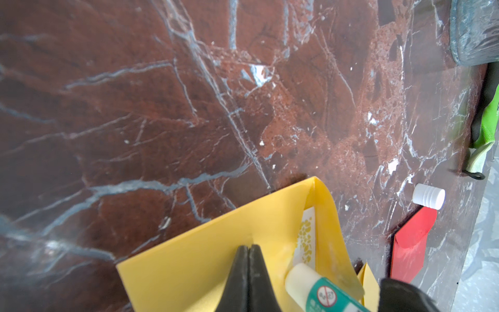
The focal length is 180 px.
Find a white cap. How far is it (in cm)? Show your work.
Pixel: (429, 195)
Edge pixels: (425, 206), (431, 186)
Apparent size = sqrt((431 - 425)^2 + (206 - 186)^2) = 21 px
True size: about 2.3 cm
Distance = focal length * true size / apparent size = 180 * 2.3 / 21 = 19.7 cm
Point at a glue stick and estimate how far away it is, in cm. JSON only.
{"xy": [319, 288], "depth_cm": 10.0}
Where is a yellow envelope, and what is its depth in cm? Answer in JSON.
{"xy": [202, 265], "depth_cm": 8.7}
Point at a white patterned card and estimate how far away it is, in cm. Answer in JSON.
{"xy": [306, 238], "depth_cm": 12.1}
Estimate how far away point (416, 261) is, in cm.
24.7
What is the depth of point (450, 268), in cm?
38.5
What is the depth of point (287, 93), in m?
0.099
